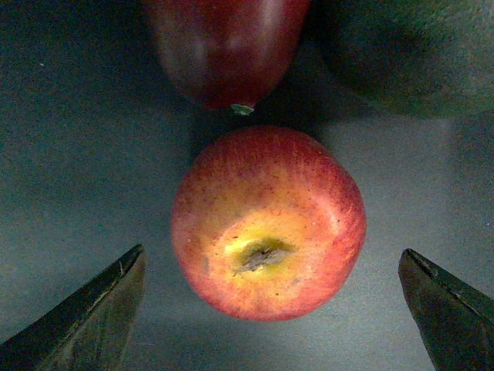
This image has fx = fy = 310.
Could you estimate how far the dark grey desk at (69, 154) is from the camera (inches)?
It's roughly 6.3 inches from the lens.
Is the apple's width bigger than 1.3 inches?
Yes.
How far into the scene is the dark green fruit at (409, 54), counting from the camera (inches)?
The camera is 3.7 inches from the dark green fruit at (409, 54).
